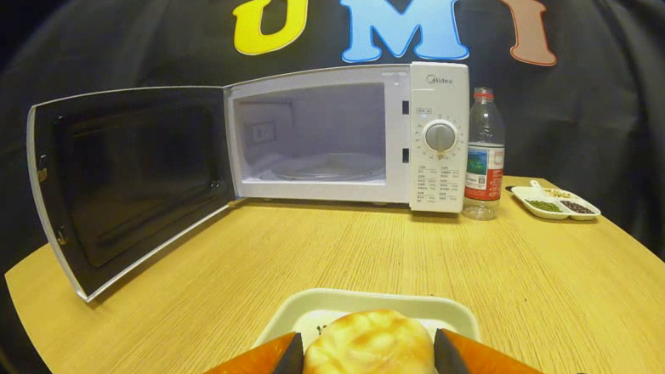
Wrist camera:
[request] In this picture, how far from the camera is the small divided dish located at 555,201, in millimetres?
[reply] 382 millimetres
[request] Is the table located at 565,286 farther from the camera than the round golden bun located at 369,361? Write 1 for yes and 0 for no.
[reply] 1
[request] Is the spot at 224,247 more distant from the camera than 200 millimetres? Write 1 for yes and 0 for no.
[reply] 1
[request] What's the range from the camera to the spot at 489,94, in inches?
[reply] 13.1 inches
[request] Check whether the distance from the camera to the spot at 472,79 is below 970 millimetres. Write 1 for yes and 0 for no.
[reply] 1
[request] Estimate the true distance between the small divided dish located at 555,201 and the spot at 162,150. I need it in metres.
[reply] 0.633 metres
